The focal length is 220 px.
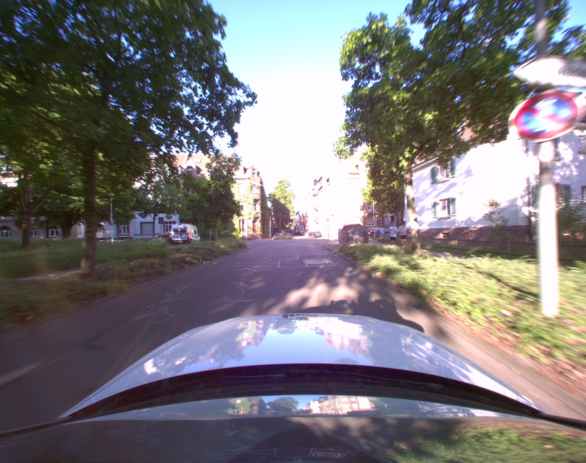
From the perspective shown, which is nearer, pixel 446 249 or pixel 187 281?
pixel 187 281

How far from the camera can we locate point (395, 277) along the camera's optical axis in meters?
5.98

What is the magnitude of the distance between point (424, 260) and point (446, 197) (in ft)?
44.5

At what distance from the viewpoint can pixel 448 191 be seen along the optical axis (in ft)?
53.8

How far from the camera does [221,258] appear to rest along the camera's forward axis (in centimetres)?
1307

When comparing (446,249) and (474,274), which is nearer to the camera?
(474,274)

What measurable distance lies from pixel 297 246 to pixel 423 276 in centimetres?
1664

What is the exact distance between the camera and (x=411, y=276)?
5340mm

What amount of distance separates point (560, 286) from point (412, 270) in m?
2.55

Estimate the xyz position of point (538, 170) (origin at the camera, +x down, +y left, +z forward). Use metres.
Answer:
(-3.24, -13.25, 12.03)

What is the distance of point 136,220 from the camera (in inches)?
1520

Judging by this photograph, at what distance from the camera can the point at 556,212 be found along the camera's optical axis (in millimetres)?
8140

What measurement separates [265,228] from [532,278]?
1883 inches

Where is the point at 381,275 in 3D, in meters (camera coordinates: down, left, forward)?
(1.35, -2.56, 6.60)

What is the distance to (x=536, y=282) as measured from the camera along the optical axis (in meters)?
3.27

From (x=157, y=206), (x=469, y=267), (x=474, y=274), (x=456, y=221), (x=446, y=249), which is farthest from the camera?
(x=157, y=206)

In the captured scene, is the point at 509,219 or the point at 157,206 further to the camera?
the point at 157,206

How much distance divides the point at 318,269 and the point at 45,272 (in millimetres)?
10648

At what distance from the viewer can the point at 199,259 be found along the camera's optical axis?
36.0 feet

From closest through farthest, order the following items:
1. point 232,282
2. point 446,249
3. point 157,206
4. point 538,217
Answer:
point 232,282
point 538,217
point 446,249
point 157,206

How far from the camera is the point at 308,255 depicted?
1353 cm

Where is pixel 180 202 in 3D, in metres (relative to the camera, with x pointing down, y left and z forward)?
(-3.73, 15.76, 29.51)

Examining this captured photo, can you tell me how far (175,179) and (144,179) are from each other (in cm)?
109
